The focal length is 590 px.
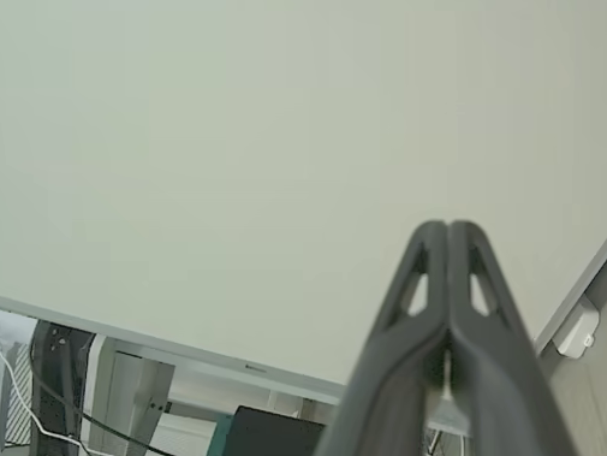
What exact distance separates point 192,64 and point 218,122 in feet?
0.248

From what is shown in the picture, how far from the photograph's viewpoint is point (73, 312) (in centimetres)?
99.7

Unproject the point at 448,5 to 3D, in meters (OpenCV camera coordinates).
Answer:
(0.160, -0.253, 0.637)

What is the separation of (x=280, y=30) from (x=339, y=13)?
7.1 centimetres

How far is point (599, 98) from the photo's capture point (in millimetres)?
665

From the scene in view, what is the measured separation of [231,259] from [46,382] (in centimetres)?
57.0

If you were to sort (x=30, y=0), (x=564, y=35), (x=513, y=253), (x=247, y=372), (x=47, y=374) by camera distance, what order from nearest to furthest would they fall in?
1. (x=564, y=35)
2. (x=30, y=0)
3. (x=513, y=253)
4. (x=247, y=372)
5. (x=47, y=374)

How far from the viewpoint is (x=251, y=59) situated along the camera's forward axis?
0.716 meters

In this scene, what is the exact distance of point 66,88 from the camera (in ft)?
2.551

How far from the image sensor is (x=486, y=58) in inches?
26.14

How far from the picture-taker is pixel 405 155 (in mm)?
756

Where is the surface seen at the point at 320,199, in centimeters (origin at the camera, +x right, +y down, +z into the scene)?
(2.3, -4.0, 81.4)

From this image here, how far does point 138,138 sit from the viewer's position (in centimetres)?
80.3

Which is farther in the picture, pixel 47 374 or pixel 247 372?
pixel 47 374

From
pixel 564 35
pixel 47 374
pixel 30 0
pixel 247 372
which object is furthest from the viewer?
pixel 47 374

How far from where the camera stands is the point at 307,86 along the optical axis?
0.724 m

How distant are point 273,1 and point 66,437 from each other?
3.418 feet

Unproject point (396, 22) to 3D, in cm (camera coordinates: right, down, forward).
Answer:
(10.2, -23.6, 65.9)

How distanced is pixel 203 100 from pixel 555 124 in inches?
17.29

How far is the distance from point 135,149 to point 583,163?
1.912 ft

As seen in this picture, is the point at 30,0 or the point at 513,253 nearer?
the point at 30,0

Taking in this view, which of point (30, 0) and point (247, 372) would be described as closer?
point (30, 0)

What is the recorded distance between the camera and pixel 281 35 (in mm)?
694
